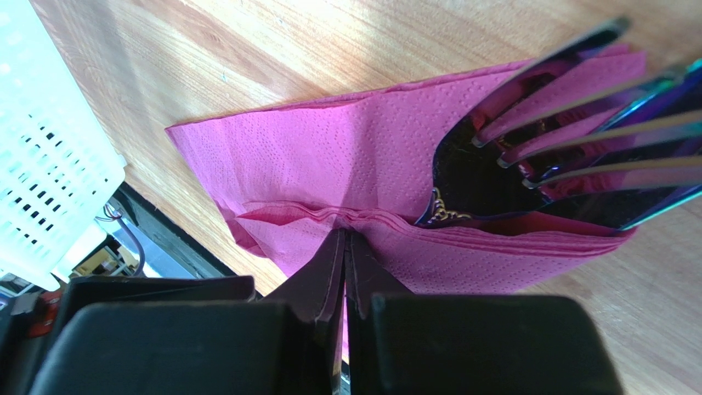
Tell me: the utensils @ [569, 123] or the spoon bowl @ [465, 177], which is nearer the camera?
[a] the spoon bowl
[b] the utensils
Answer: [b] the utensils
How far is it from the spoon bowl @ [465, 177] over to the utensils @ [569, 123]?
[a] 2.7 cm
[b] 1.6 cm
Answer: [a] 2.7 cm
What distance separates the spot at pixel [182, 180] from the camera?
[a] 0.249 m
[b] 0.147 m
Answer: [a] 0.249 m
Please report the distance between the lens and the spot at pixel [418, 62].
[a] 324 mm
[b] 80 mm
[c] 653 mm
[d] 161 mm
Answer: [b] 80 mm
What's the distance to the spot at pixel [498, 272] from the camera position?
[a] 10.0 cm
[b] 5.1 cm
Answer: [a] 10.0 cm
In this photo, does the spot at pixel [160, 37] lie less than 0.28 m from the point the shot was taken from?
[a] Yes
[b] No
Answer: [a] Yes
